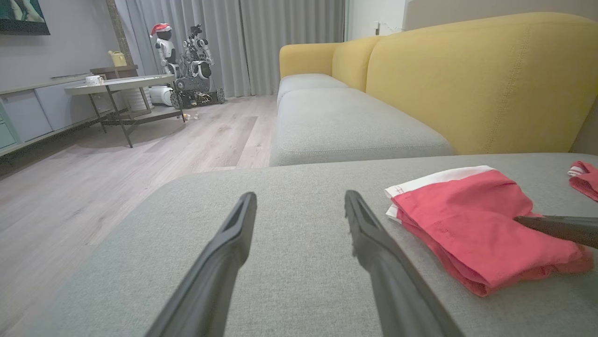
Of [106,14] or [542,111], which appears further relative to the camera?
[106,14]

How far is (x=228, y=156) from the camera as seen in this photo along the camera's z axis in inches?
59.44

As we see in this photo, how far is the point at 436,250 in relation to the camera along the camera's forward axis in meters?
0.233

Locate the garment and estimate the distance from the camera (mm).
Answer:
(467, 224), 234 mm

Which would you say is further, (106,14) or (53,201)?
(106,14)

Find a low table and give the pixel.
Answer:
[117,84]

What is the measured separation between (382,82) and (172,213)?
4.256 feet

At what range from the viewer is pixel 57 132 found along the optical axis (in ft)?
5.489

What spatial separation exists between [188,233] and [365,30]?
2.765 metres

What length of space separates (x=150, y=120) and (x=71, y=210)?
133.0cm

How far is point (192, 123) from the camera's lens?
224.6cm

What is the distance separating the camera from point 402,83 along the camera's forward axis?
106.7cm

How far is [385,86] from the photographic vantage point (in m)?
1.262

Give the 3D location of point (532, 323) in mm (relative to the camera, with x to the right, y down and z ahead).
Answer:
(205, 128, 186)

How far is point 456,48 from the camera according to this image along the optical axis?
717mm

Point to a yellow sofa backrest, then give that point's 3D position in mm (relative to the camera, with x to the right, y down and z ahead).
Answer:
(467, 79), at (505, -295, 666)

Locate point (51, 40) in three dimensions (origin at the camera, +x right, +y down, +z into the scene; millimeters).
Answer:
(-2246, -1259, 1918)

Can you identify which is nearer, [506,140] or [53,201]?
[506,140]

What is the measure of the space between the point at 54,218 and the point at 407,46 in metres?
1.766

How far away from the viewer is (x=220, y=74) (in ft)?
11.321
